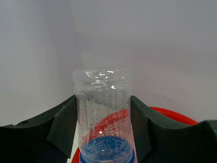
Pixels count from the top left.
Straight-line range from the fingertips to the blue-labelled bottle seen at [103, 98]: 3 millimetres.
